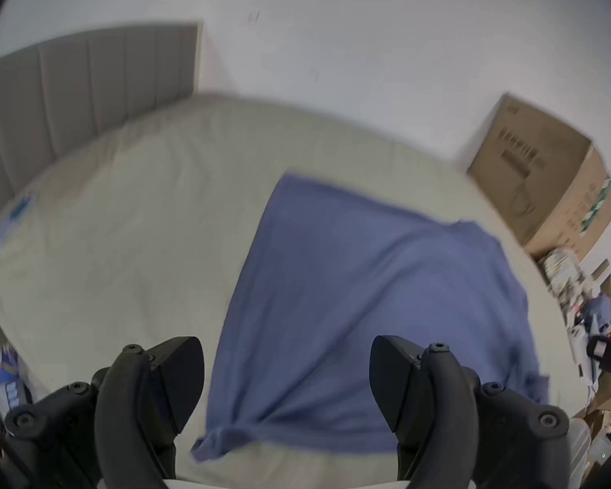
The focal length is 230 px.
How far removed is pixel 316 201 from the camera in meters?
0.43

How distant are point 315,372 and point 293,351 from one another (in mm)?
34

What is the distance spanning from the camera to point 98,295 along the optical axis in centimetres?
20.1

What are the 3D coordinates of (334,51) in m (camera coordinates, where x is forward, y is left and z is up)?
(0.757, -0.146, 0.834)

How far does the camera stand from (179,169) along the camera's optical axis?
40.2 centimetres

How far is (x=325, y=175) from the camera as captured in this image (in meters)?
0.51

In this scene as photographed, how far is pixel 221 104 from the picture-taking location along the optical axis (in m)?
0.77

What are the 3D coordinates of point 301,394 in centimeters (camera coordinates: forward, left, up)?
(20.4, 0.1, -15.3)

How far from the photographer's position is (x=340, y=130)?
2.599 ft

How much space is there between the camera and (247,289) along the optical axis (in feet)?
0.89

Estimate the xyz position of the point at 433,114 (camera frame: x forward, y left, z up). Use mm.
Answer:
(873, -625, 609)

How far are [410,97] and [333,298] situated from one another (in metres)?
1.03

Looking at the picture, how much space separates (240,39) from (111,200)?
3.196 ft

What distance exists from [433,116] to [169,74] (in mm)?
1198

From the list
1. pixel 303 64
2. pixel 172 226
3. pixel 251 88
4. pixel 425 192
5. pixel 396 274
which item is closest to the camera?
pixel 172 226

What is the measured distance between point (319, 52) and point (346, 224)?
0.88 m

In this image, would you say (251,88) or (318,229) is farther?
(251,88)

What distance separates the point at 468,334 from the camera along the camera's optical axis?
0.30 m

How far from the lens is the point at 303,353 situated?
23.6 cm

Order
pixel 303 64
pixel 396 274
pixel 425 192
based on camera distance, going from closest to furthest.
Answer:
pixel 396 274, pixel 425 192, pixel 303 64

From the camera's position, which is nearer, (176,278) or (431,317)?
(176,278)

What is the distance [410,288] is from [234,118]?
705mm
